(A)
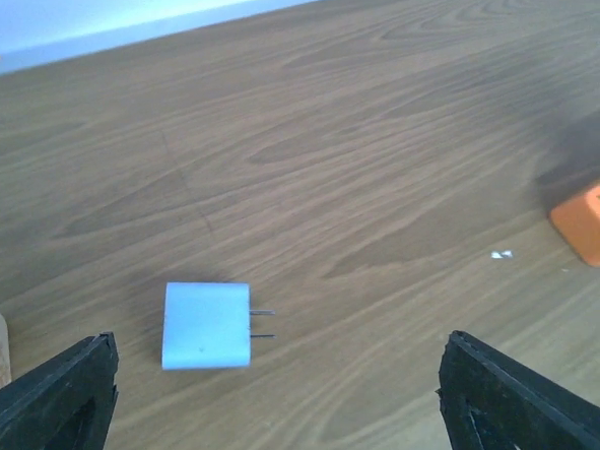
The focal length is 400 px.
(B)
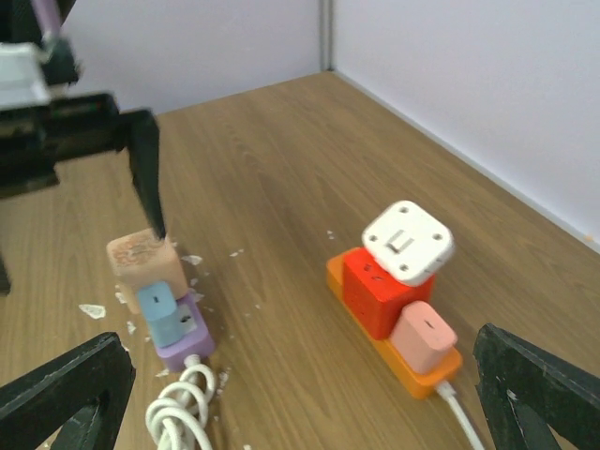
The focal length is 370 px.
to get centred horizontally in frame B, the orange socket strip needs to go left.
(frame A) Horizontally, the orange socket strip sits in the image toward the right.
